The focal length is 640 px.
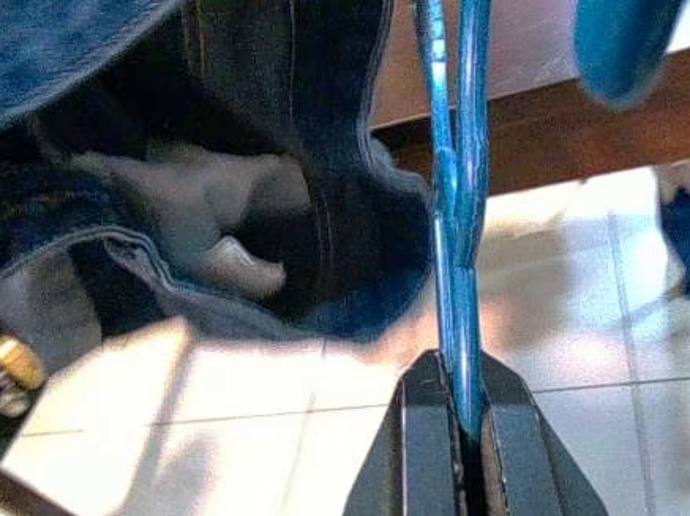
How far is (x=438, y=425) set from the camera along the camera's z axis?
0.081 meters

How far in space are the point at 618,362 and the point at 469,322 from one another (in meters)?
0.912

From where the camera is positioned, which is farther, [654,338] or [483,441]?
[654,338]

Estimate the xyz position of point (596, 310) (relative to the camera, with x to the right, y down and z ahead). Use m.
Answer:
(0.395, 0.081, 0.979)

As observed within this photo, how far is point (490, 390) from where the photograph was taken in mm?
86

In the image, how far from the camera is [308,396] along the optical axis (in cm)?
111.0

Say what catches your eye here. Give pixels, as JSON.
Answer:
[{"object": "blue wire", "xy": [453, 228]}]

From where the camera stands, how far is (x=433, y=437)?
7.9 cm

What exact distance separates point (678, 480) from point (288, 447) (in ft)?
1.938

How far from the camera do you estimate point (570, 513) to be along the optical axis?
0.069 metres

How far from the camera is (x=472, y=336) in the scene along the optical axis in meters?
0.091

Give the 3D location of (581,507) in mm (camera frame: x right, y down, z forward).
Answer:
(27, 28, 70)

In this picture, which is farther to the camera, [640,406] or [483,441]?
[640,406]

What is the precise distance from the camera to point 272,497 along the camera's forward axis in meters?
1.006

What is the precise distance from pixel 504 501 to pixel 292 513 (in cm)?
97.6

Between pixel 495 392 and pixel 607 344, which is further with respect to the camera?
pixel 607 344

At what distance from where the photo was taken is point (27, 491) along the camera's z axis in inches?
37.14
